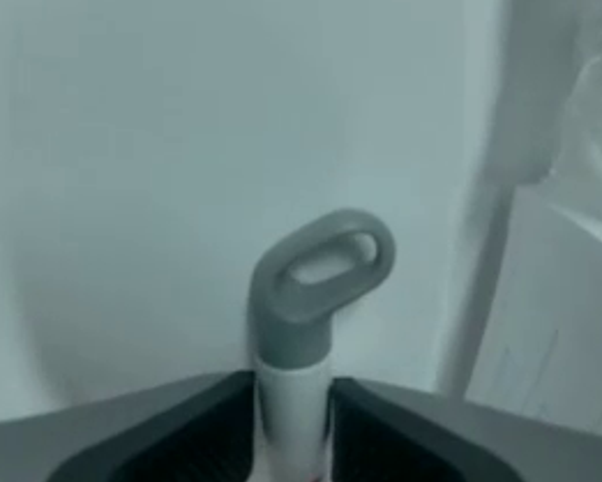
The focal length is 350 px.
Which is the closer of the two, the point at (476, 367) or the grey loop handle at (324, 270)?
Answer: The grey loop handle at (324, 270)
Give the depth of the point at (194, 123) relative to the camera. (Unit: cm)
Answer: About 8.0 cm
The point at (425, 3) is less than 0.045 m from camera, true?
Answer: No
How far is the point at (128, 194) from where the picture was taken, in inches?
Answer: About 3.5 in
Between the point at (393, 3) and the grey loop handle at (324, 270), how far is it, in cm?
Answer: About 8.0 cm
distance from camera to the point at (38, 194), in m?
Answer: About 0.089 m
